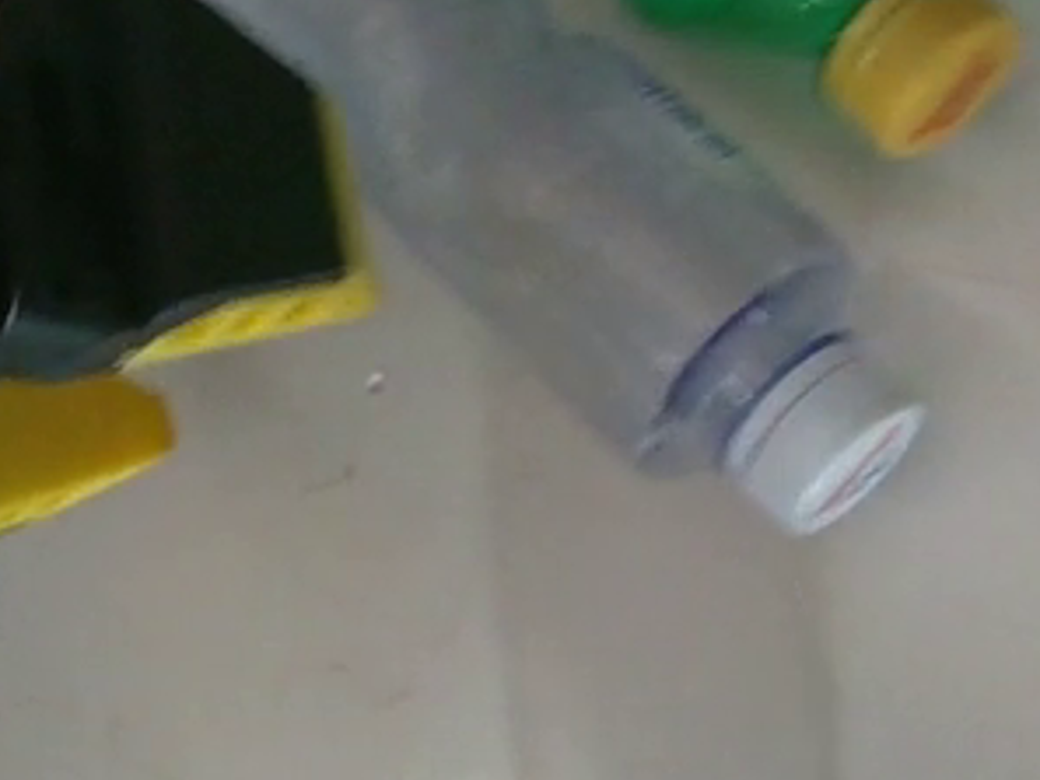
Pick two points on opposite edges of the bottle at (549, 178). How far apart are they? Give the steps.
Physical size ≈ 5.3 cm
Edges: (453, 281), (647, 74)
Apparent size = √((647 - 453)² + (281 - 74)²) = 284 px
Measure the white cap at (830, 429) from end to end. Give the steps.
Physical size ≈ 3.0 cm
Edges: (758, 501), (880, 380)
Apparent size = √((880 - 758)² + (501 - 380)²) = 172 px
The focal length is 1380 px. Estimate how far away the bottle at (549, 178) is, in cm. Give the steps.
Depth = focal length · physical size / apparent size = 1380 · 5.3 / 284 = 25.8 cm
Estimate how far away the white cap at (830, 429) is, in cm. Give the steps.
Depth = focal length · physical size / apparent size = 1380 · 3.0 / 172 = 24.1 cm
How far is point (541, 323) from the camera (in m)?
0.257
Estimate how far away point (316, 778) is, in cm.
32.2
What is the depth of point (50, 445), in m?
0.280
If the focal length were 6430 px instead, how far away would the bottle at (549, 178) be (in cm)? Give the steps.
Depth = focal length · physical size / apparent size = 6430 · 5.3 / 284 = 120.0 cm
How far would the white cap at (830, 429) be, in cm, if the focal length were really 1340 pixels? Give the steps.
Depth = focal length · physical size / apparent size = 1340 · 3.0 / 172 = 23.4 cm
